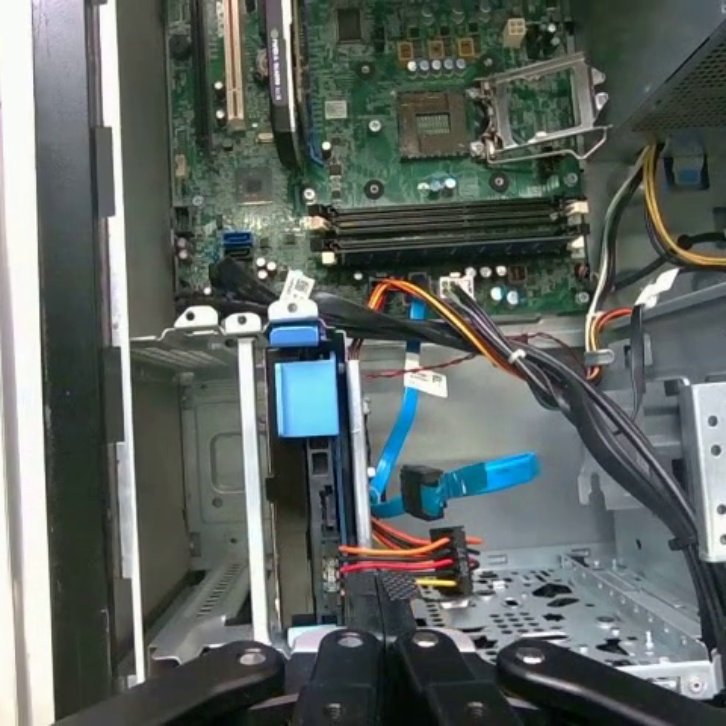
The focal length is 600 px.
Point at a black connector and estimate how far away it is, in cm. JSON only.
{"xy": [454, 551], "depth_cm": 21.4}
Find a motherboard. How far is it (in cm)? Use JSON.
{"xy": [363, 142], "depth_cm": 36.0}
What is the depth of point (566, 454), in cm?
36.6
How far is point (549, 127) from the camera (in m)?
0.358
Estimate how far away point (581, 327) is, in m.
0.360
